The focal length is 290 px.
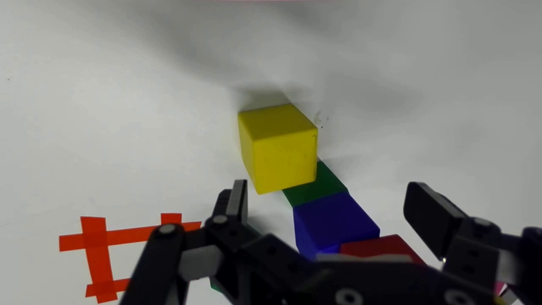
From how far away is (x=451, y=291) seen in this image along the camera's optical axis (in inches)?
2.77

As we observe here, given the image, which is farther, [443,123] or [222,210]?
[443,123]

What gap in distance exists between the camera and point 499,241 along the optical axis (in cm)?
10.6

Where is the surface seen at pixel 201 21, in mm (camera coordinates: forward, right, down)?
(197, -44, -89)

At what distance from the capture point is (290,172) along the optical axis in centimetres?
22.2

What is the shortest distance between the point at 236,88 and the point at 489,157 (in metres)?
0.35

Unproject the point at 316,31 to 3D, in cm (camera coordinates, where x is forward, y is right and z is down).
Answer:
(22.4, 3.9, -9.4)

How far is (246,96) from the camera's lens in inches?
9.21

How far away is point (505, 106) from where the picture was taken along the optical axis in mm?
336

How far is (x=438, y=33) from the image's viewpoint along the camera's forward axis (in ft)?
0.85

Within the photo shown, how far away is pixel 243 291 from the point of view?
3.82 inches

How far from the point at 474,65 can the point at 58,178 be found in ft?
1.27

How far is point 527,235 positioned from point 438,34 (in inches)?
8.43

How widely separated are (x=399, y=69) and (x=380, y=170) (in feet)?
0.37

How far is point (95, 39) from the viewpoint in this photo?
18.4 centimetres

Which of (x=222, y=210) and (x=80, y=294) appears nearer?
(x=222, y=210)

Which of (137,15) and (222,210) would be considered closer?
(222,210)

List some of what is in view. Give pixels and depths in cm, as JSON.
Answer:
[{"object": "yellow block", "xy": [284, 159], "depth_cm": 21.4}]
